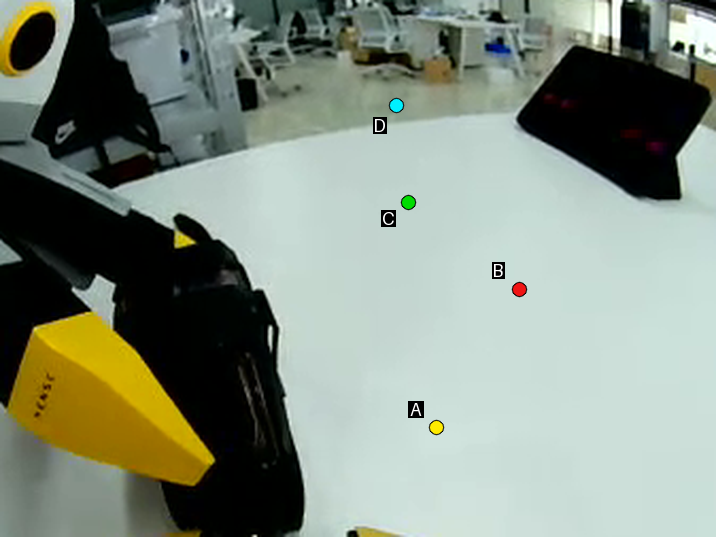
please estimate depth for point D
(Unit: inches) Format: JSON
{"answer_in": 126.4}
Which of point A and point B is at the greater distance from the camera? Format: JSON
{"answer": "point B"}
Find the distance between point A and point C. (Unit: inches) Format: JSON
{"answer_in": 8.0}
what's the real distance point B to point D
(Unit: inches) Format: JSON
{"answer_in": 126.5}
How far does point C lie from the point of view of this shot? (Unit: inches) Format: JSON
{"answer_in": 13.5}
